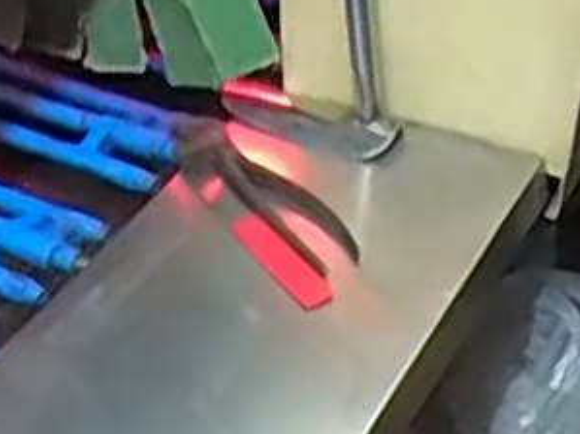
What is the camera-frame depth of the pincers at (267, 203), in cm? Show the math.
Edges: (177, 135), (334, 293)
True span across the view ≈ 15.6 cm
Apparent span = √((334 - 177)² + (293 - 135)²) = 223 px
Focal length ≈ 1210 px
Distance from the camera = focal length · true span / apparent span = 1210 · 15.6 / 223 = 84.6 cm
